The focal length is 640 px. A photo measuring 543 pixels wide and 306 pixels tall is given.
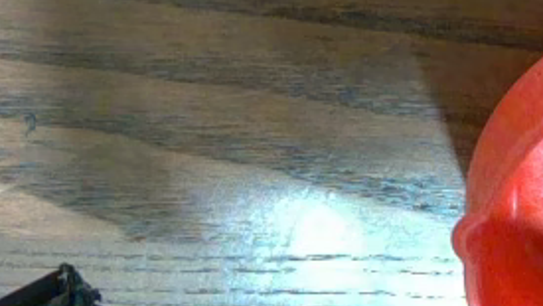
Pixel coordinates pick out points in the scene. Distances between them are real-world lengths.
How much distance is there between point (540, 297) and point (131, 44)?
0.082 meters

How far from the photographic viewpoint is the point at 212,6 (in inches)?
4.36

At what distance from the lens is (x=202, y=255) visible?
127mm

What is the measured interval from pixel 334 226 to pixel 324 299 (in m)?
0.015

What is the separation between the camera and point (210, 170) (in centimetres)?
12.1

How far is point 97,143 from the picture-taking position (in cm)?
12.4

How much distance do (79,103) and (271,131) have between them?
3.4 centimetres

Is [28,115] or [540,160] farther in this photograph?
[28,115]

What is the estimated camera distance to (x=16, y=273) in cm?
13.6

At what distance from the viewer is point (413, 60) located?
0.351 feet

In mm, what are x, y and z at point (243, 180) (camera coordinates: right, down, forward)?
(-4, 5, 121)

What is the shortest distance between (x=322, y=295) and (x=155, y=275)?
3.2 cm

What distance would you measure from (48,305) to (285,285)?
45 millimetres

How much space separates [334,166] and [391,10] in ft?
0.098

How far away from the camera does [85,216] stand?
0.424 feet

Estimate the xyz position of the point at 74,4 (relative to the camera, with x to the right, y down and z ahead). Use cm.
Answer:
(-3.3, -2.5, 11.5)

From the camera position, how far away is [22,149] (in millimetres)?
127

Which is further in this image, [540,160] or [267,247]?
[267,247]

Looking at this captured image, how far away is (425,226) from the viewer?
4.60 inches

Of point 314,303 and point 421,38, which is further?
point 314,303

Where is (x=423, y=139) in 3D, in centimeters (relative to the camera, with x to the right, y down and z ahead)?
(2.7, -0.2, 11.1)
